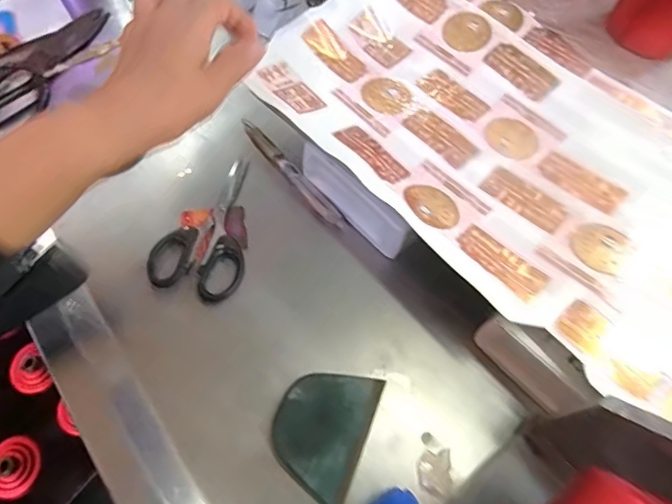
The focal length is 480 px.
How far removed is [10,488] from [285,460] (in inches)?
22.90

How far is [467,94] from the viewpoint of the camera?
395 millimetres

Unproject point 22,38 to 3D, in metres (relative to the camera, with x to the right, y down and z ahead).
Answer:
(-0.308, -0.209, 0.443)

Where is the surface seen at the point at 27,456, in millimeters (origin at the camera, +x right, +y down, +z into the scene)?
(-436, 287, 671)

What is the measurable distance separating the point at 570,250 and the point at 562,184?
0.06 meters

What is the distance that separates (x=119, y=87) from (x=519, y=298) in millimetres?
272

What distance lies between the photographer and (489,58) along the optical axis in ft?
1.32

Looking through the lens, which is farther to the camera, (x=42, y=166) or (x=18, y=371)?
(x=18, y=371)

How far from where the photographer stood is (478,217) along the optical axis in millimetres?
337

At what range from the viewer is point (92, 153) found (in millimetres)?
261

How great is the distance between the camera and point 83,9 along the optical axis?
48.1cm

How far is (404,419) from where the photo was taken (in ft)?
1.07

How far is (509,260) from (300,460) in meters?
0.18

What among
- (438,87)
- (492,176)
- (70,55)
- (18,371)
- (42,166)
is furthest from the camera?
(18,371)

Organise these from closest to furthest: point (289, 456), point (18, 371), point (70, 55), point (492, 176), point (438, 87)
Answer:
point (289, 456) → point (492, 176) → point (438, 87) → point (70, 55) → point (18, 371)

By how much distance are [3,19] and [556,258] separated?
54.5 centimetres

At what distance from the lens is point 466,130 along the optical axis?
1.243 ft

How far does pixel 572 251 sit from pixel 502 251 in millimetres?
46

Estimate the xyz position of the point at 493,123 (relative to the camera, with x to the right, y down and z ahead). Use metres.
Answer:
(0.123, -0.102, 0.380)

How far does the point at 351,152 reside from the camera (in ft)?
1.13

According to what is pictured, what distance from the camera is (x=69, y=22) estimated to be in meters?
0.46

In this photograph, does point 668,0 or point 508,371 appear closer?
point 508,371

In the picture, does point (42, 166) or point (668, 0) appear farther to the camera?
point (668, 0)
